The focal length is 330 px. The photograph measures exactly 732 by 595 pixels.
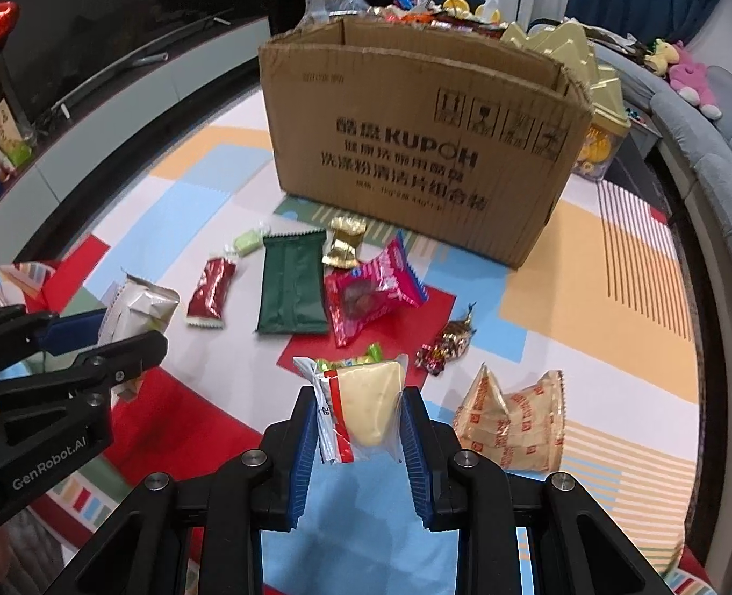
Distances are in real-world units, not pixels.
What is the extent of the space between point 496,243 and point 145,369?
251 millimetres

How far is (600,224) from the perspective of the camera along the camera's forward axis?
30.3cm

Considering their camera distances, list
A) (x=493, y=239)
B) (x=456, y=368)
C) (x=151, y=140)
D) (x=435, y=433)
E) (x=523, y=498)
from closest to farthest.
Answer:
(x=523, y=498)
(x=435, y=433)
(x=456, y=368)
(x=493, y=239)
(x=151, y=140)

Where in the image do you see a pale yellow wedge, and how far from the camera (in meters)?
(365, 404), 0.111 meters

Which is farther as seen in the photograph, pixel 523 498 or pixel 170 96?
pixel 170 96

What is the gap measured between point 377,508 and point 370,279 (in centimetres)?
14.3

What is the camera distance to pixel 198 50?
0.971 m

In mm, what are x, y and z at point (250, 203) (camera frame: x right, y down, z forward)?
(-115, -95, 309)

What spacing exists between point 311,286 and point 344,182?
91mm

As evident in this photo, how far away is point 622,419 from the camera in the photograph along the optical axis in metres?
0.190

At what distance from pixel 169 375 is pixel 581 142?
1.042ft

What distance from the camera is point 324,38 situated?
248 mm

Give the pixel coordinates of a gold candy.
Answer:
(346,243)

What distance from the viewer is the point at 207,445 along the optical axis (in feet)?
0.613

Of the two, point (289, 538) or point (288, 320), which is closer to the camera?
point (289, 538)

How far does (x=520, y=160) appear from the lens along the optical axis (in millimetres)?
177

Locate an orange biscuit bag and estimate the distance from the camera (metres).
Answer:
(516, 415), 0.159 metres

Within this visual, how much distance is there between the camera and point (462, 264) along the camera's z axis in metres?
0.266

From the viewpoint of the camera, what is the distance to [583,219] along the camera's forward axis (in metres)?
0.305

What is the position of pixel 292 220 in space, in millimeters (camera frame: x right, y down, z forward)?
(-67, -71, 294)

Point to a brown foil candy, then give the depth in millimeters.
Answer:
[449,345], 211 millimeters
